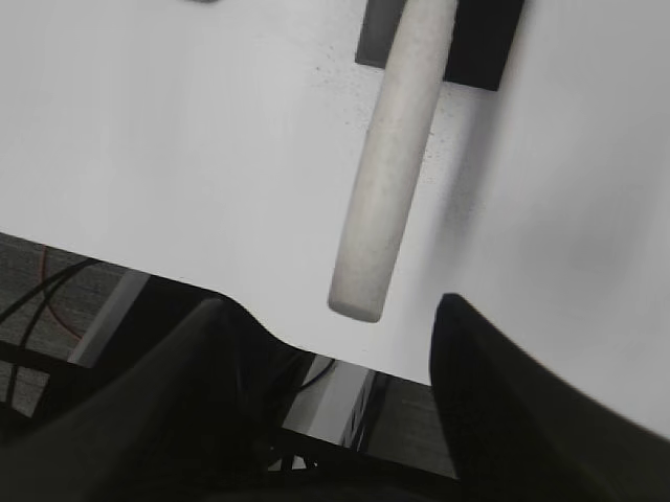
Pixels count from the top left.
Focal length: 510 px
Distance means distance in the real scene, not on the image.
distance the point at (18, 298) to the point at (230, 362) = 145 cm
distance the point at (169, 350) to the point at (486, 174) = 23 cm
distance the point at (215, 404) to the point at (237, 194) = 22 cm
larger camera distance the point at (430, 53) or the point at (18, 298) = the point at (18, 298)
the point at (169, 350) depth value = 9 cm
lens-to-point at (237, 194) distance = 32 cm
